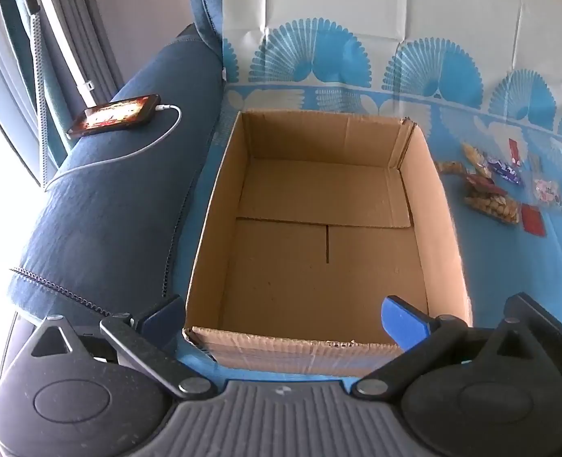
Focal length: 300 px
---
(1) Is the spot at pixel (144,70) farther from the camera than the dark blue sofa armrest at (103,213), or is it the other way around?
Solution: the spot at pixel (144,70)
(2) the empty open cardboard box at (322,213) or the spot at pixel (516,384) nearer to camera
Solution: the spot at pixel (516,384)
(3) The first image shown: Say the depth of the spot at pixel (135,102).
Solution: 41.4 cm
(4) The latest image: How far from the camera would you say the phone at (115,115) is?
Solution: 39.7 cm
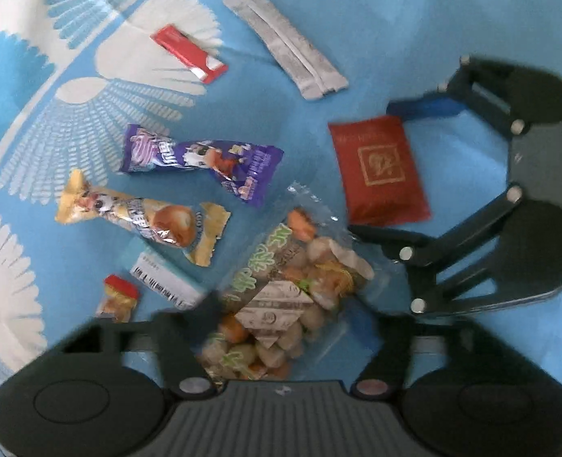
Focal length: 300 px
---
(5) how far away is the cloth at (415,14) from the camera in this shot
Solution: 21.8 cm
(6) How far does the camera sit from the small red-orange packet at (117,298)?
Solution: 17.2 cm
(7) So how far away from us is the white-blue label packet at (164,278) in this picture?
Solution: 17.8 cm
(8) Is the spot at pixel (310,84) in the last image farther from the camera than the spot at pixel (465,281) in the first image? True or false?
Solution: false
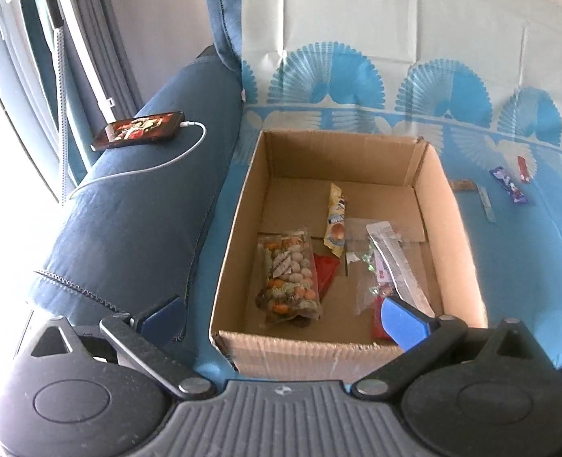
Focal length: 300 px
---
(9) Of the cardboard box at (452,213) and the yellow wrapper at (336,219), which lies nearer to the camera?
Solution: the cardboard box
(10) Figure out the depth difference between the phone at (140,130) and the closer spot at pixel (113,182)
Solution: 6.7 cm
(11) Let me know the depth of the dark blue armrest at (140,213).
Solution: 35.4 cm
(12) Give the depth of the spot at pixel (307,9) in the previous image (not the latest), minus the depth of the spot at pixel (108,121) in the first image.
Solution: -16.2 cm
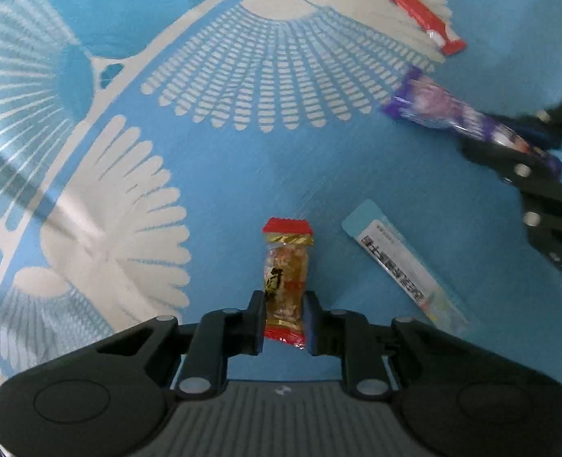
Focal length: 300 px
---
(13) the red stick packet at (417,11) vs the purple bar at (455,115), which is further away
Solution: the red stick packet
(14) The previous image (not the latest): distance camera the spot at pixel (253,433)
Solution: 4.5 cm
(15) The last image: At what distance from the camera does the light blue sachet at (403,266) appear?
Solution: 15.4 cm
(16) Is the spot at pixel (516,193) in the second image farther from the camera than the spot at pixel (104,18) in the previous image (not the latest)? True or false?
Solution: false
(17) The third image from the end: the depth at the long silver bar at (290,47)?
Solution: 21.0 cm
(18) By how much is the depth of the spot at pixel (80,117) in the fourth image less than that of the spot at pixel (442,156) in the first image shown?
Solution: 38.5 cm
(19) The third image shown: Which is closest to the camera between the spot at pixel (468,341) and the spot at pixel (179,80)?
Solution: the spot at pixel (468,341)
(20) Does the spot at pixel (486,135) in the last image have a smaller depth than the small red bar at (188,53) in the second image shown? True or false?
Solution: true
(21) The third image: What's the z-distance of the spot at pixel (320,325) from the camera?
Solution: 36.8 cm
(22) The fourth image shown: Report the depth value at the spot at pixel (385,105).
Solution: 16.6 cm
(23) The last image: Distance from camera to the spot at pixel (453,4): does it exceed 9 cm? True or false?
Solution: true
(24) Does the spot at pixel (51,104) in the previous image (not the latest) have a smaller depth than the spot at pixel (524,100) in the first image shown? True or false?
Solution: false
